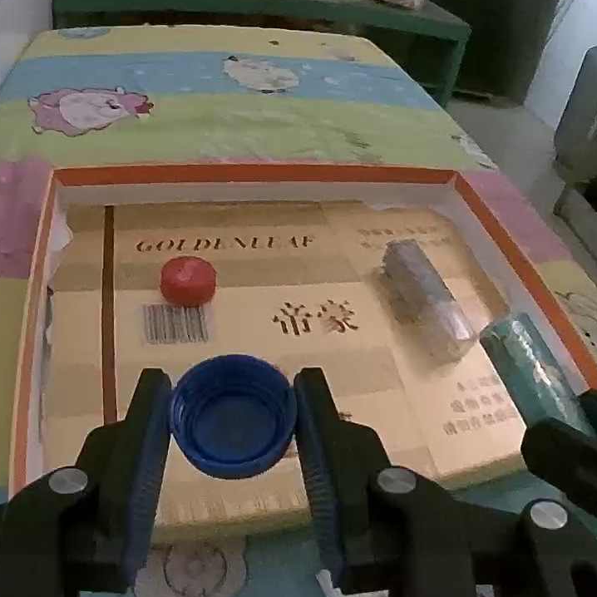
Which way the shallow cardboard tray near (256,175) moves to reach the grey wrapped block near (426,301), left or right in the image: right.
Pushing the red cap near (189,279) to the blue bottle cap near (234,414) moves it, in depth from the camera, closer
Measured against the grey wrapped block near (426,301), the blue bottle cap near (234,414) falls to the left in the image.
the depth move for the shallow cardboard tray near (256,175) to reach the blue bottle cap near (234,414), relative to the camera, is closer
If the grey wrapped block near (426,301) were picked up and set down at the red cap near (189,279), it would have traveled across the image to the left.
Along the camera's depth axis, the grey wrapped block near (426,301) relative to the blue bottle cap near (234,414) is farther.
